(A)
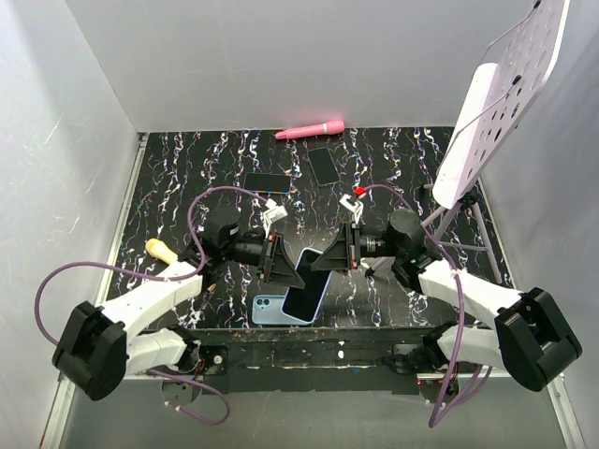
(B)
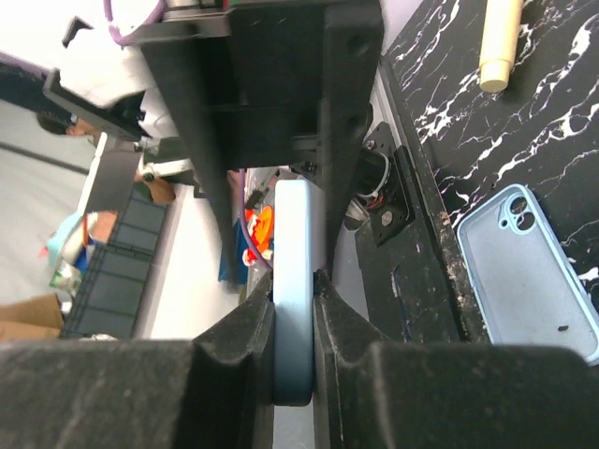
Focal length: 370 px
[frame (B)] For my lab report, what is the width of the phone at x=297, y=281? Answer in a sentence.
My estimate is 1.2 cm.

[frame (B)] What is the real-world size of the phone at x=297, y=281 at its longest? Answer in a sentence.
I make the phone at x=297, y=281 about 6.6 cm.

